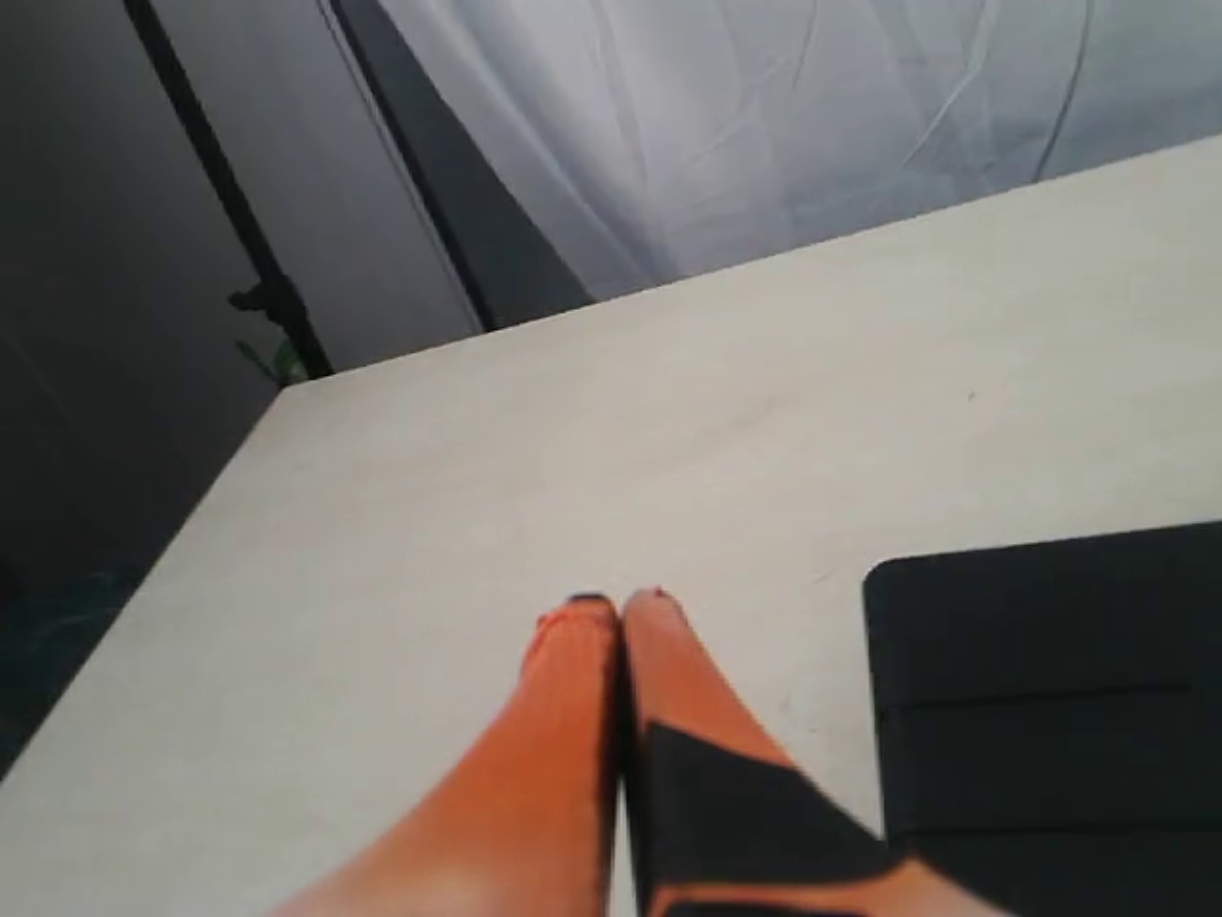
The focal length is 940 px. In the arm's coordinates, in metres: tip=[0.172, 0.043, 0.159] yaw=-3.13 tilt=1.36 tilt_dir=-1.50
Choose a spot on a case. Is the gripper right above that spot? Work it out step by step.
Case: pixel (1051, 669)
Spot straight below the gripper: below the picture
Offset right in the picture ≈ 0.091 m
Offset up in the picture ≈ 0.120 m
Picture right, in the arm's axes = (cos(yaw), sin(yaw)) = (cos(-3.13), sin(-3.13)) = (-1.000, -0.012)
Picture up, in the arm's axes = (-sin(yaw), cos(yaw)) = (0.012, -1.000)
Move = offset right × picture right + offset up × picture up = 0.091 × (-1.000, -0.012) + 0.120 × (0.012, -1.000) = (-0.090, -0.121) m
New position = tip + move = (0.172, 0.043) + (-0.090, -0.121) = (0.082, -0.078) m
Distance to move = √((-0.090)² + (-0.121)²) = 0.151 m
Lined up (within 0.02 m)? 0.151 ≥ 0.02, so no
